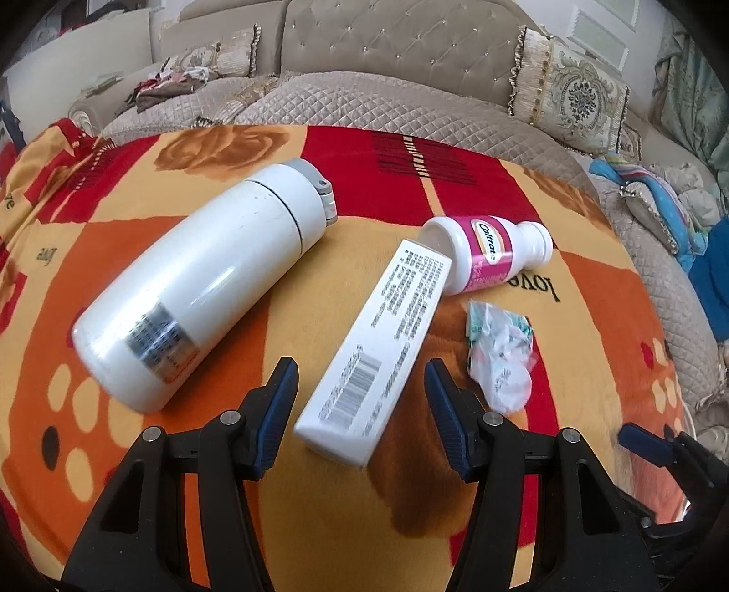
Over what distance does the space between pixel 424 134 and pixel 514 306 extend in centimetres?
73.4

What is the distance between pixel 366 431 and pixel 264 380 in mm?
76

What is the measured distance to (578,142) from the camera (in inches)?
35.34

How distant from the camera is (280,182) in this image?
142 millimetres

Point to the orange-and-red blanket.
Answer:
(596, 395)

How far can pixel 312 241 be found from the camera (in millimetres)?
166

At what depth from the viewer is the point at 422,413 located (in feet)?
0.452

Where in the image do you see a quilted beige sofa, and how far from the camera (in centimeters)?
[410,96], 79.6 centimeters

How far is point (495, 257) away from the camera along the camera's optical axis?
0.153m

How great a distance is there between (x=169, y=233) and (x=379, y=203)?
17.0cm

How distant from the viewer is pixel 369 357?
0.100 metres

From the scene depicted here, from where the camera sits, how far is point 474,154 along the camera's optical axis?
323 millimetres

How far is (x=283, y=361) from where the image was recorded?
0.110 metres

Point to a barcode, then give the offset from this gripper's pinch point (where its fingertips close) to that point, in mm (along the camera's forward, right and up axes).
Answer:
(352,391), offset (-38, -2, 2)

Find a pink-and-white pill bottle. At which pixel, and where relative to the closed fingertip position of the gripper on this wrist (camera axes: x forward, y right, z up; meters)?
[488, 255], offset (0.020, 0.075, 0.059)

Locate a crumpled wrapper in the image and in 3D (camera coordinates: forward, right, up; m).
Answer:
(501,360), at (0.133, 0.075, -0.033)

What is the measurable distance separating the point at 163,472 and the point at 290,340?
107 millimetres

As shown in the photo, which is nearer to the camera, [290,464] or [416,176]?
[290,464]

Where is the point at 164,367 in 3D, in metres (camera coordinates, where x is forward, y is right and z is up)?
(0.098, -0.086, -0.031)

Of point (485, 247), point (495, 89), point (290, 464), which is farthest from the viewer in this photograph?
point (495, 89)

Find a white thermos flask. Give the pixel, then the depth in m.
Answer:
[196,292], 0.109 m

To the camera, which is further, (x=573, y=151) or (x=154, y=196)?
(x=573, y=151)

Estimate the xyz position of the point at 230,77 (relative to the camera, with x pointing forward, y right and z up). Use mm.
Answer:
(928, -624, 1060)
